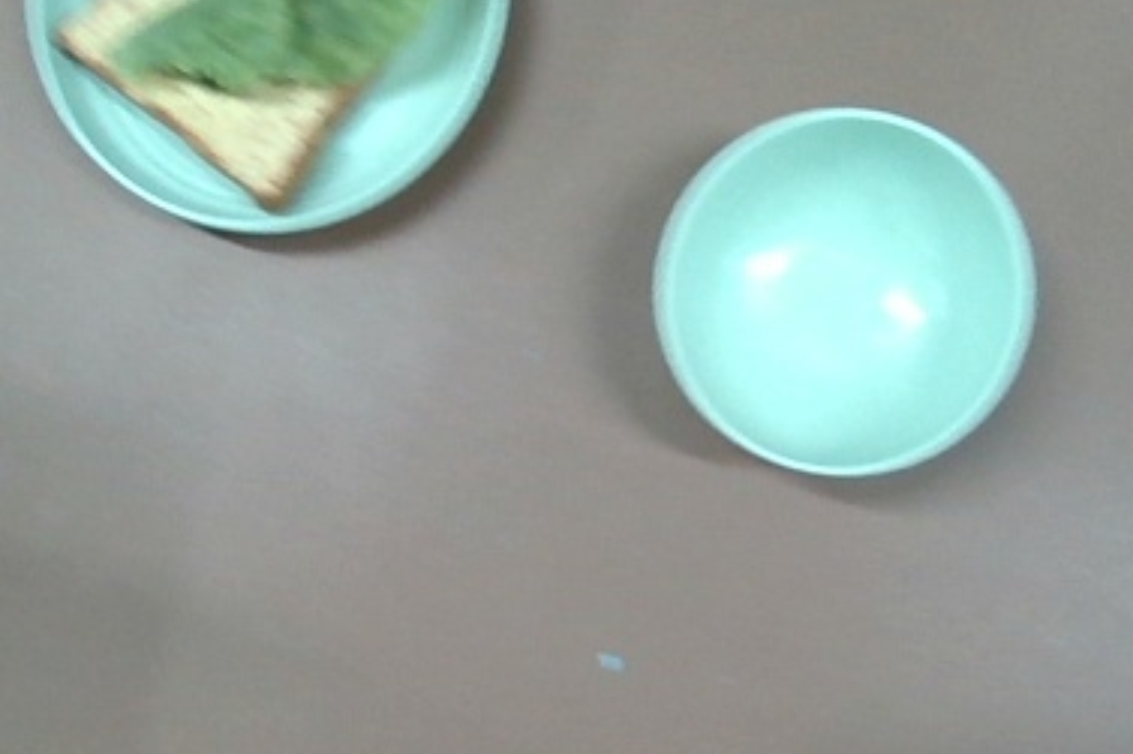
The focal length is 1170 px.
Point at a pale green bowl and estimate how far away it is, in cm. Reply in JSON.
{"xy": [845, 289], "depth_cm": 47.0}
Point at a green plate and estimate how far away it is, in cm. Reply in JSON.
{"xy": [437, 106], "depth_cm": 48.0}
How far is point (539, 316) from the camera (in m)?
0.493
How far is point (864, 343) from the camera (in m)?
0.470
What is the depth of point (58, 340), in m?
0.509
